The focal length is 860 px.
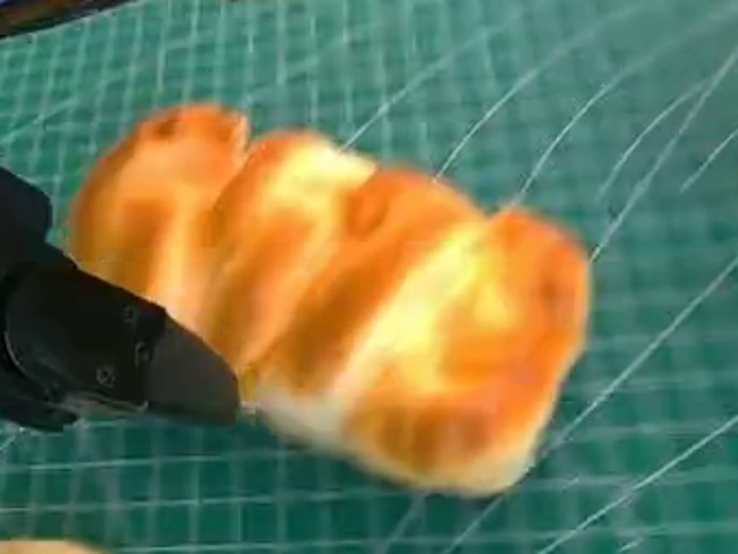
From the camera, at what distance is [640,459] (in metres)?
0.188

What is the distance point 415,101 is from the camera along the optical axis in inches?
9.63

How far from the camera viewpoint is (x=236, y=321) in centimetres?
15.4

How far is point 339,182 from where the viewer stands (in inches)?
6.48

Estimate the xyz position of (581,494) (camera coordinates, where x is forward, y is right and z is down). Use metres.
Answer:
(0.186, 0.042, 0.043)

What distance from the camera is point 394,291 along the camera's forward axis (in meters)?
0.150

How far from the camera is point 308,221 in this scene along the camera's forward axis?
0.518 ft

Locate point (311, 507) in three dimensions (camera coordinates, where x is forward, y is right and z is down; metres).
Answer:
(0.192, -0.013, 0.050)

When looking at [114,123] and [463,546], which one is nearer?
[463,546]

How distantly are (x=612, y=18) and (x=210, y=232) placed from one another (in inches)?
5.85

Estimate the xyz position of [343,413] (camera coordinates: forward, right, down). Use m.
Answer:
(0.153, -0.005, 0.024)

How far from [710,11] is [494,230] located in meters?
0.126

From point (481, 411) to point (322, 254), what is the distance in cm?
3.8

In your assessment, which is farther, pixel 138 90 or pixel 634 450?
pixel 138 90

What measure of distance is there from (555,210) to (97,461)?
128 mm

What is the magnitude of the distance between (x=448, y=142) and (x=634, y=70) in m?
0.054

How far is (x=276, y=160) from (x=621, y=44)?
0.126 metres

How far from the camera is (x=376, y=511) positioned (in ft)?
0.622

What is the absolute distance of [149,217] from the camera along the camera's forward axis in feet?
0.536

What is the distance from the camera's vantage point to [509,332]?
158mm
